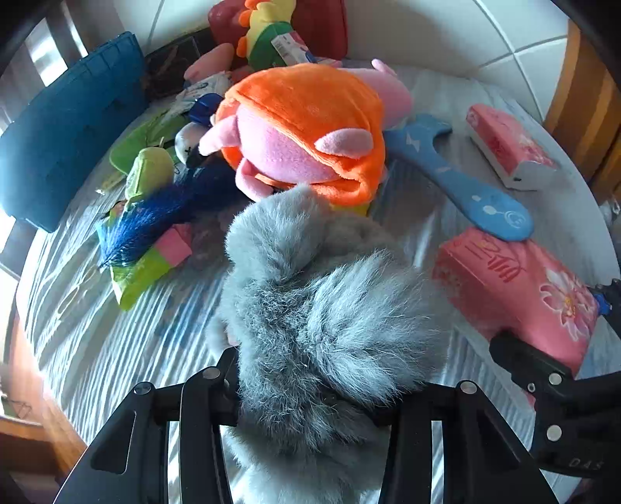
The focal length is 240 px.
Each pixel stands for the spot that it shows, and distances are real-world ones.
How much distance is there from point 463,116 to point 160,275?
1.492 feet

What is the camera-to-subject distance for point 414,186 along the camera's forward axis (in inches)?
8.08

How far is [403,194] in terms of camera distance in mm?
203

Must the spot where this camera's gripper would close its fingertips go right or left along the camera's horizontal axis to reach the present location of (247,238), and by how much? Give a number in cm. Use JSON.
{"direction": "left", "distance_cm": 2.0}

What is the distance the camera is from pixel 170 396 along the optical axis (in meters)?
0.07

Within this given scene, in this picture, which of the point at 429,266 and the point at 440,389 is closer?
the point at 440,389

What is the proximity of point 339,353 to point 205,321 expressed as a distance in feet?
0.48

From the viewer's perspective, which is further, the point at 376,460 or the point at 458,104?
the point at 458,104

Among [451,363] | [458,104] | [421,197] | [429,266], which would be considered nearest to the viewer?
[451,363]

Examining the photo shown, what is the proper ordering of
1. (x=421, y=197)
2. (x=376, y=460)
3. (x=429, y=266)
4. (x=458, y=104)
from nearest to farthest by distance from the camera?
(x=376, y=460) → (x=429, y=266) → (x=421, y=197) → (x=458, y=104)

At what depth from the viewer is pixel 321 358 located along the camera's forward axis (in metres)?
0.07

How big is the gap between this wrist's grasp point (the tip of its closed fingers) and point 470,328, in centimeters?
12.1

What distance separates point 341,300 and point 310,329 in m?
0.01

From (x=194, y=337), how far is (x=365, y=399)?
15.8 centimetres

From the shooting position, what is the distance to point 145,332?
18.2 cm

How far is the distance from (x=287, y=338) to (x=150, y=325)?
0.18 m

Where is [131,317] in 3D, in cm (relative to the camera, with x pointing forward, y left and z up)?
(19.2, 17.8, -5.4)

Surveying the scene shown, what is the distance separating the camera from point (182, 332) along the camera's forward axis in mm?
177

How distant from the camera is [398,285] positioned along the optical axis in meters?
0.07

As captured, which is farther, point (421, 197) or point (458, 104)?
point (458, 104)

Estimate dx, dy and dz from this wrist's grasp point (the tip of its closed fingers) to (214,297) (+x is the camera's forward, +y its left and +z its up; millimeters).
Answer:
(57, 77, 7)

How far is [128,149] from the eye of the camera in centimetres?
28.5

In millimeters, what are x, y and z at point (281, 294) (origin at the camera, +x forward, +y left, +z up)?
(77, 8, -10)

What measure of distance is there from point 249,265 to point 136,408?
65 mm

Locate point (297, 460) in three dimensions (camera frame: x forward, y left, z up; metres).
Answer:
(0.056, 0.003, -0.061)

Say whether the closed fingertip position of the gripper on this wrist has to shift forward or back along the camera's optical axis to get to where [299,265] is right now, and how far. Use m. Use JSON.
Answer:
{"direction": "back", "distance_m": 0.050}

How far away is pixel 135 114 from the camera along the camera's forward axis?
0.49 metres
